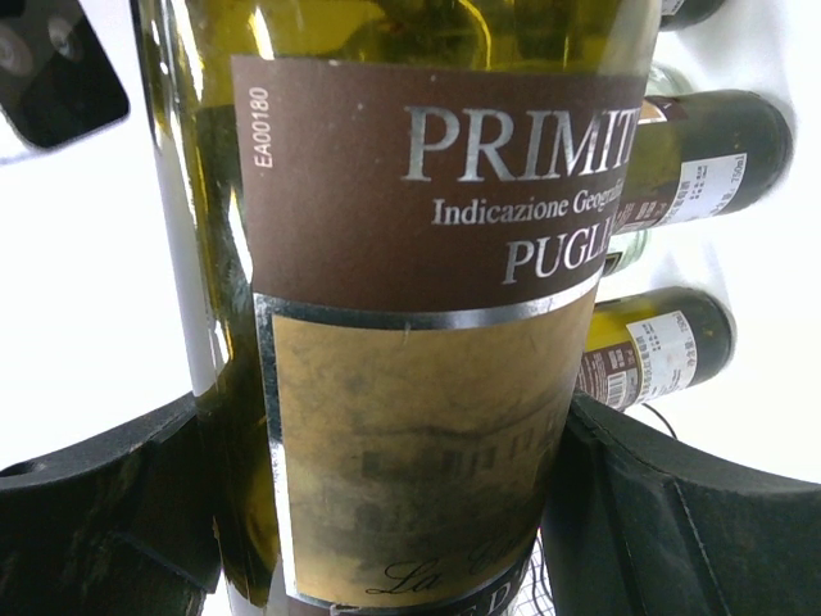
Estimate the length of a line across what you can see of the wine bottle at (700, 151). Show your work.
Real size ≈ 6.7 cm
Edges: (696, 94), (706, 217)
Size in the image = √((706 - 696)² + (217 - 94)²) = 123 px
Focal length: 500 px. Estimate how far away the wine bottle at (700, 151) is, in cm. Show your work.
Depth = focal length × real size / size in the image = 500 × 6.7 / 123 = 27.2 cm
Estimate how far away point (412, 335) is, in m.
0.065
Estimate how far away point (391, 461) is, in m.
0.073
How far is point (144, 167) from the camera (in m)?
0.641
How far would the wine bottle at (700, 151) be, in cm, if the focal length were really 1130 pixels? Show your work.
Depth = focal length × real size / size in the image = 1130 × 6.7 / 123 = 61.6 cm
